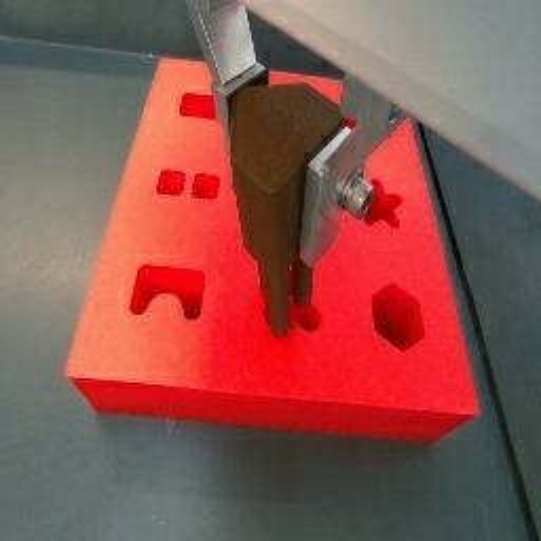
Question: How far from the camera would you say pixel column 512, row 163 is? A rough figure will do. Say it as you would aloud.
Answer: sixty-two millimetres

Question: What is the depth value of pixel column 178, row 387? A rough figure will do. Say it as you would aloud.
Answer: one hundred seventy-six millimetres

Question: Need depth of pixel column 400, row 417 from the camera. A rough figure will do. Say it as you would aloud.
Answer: one hundred ninety-two millimetres

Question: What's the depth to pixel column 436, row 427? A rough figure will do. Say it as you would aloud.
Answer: two hundred three millimetres

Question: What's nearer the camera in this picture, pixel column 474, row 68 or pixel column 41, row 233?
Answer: pixel column 474, row 68

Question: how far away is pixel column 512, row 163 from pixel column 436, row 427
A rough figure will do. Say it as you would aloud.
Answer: one hundred seventy-seven millimetres

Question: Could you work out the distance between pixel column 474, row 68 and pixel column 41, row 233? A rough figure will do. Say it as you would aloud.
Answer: three hundred four millimetres

